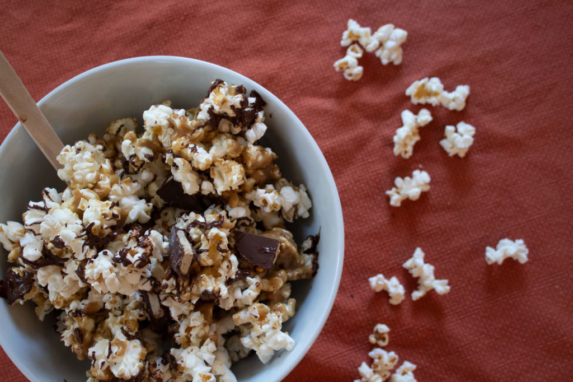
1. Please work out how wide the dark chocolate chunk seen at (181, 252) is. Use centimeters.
Approximately 1.3 cm
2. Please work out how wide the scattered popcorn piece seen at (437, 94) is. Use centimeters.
Approximately 1.8 cm
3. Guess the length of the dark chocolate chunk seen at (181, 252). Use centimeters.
Approximately 2.5 cm
